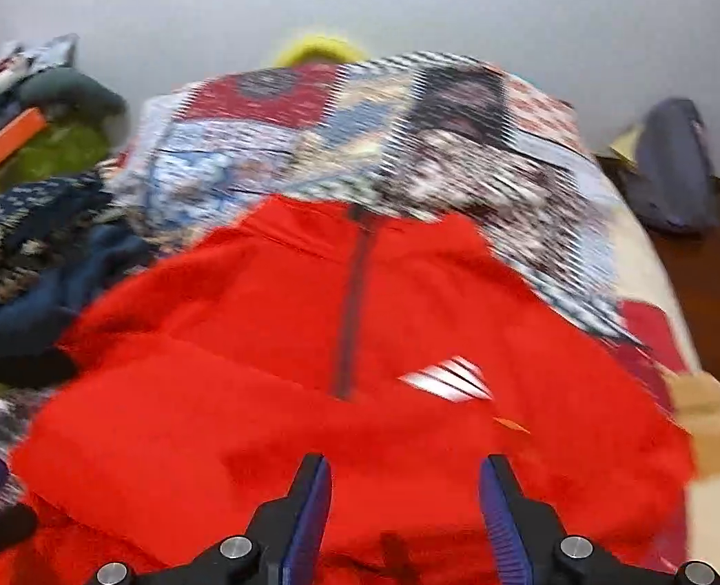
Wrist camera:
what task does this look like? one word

Folding

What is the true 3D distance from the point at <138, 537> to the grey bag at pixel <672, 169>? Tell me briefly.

Roughly 1.494 m in a straight line.

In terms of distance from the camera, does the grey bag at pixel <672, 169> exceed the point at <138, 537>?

Yep

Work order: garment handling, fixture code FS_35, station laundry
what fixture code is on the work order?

FS_35

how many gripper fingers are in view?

There are two gripper fingers in view.

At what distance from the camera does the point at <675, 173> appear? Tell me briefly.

Roughly 1.031 m from the viewpoint.

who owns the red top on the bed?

can't tell from the photo

